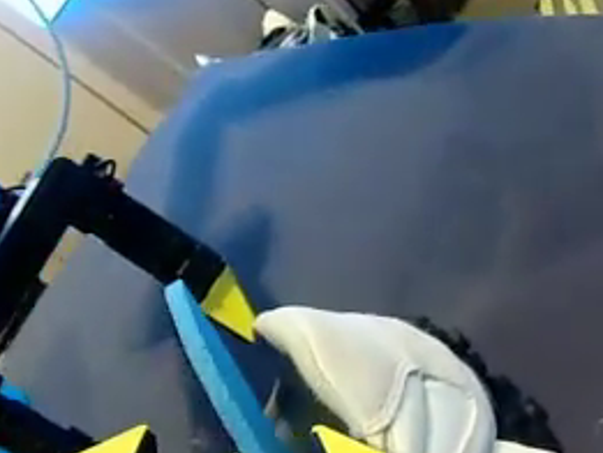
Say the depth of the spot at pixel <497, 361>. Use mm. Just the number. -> 208
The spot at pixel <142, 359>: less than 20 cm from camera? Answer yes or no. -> No
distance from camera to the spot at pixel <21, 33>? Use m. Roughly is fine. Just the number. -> 1.77
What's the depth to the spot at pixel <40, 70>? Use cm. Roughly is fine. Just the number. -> 186
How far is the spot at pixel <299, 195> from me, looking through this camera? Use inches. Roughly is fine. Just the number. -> 16
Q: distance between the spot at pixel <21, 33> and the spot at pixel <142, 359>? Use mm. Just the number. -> 1963
